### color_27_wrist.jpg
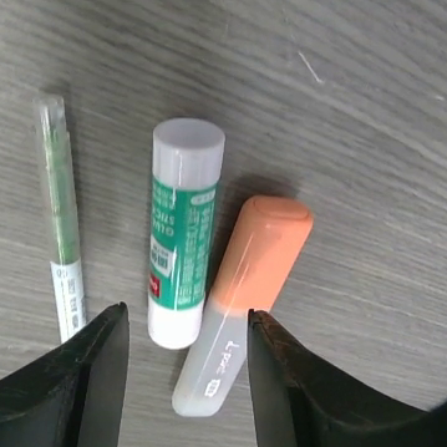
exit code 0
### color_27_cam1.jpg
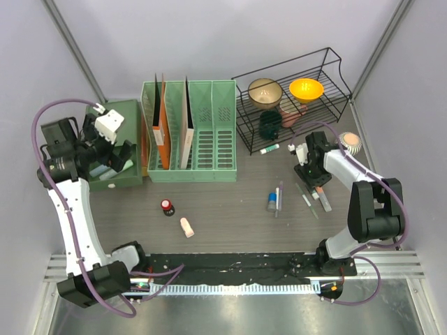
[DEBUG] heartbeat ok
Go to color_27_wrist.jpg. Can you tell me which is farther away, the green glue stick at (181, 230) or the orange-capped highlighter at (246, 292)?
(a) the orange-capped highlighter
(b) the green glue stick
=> (a) the orange-capped highlighter
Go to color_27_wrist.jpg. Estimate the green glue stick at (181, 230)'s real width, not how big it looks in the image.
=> 1.9 cm
